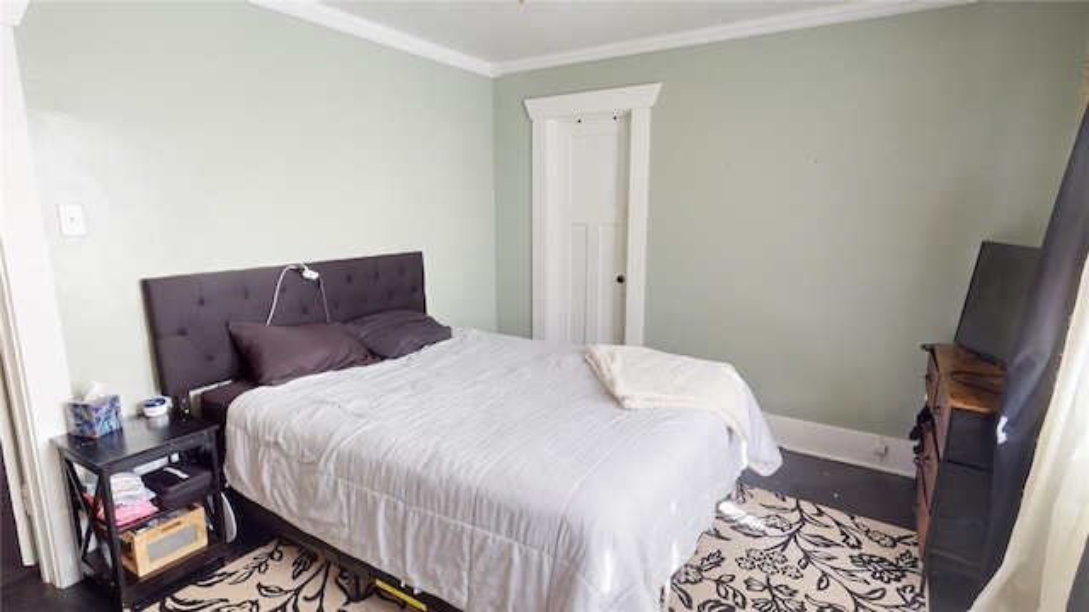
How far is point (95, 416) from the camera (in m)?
2.074
